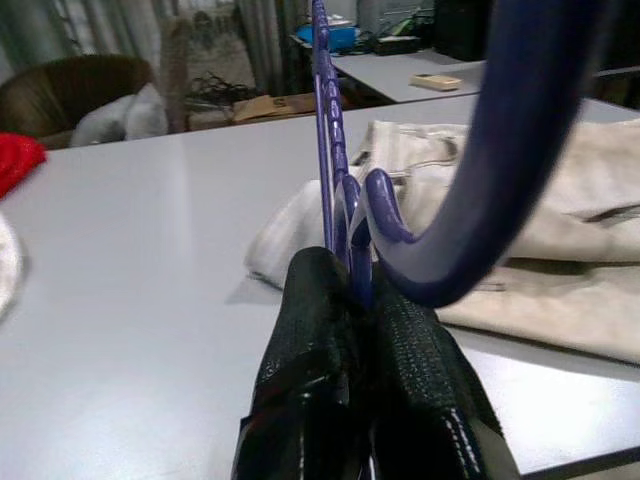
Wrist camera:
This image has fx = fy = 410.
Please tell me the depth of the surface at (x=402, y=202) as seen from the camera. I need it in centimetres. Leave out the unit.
32.3
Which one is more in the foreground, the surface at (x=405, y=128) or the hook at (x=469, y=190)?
hook at (x=469, y=190)
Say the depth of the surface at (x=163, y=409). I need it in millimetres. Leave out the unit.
243
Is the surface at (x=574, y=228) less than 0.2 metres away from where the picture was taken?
No.
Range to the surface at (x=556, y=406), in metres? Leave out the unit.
0.227
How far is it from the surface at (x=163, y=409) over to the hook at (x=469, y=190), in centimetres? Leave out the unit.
24.5
